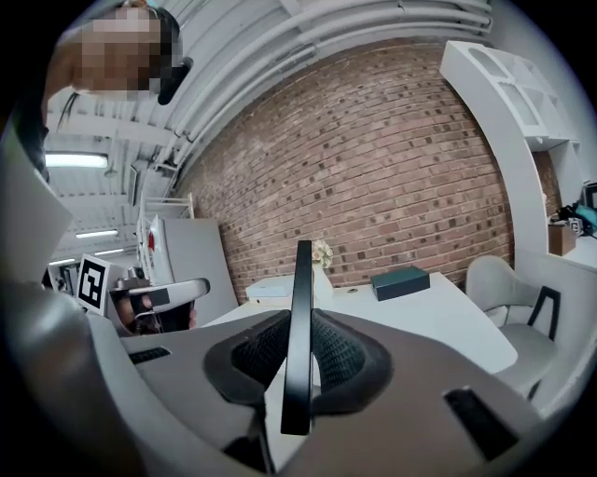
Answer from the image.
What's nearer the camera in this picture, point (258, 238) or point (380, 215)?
point (380, 215)

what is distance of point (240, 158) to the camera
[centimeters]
118.1

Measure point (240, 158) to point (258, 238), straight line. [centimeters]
79.2

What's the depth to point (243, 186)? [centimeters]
117.8

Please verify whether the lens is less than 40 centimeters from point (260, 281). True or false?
false

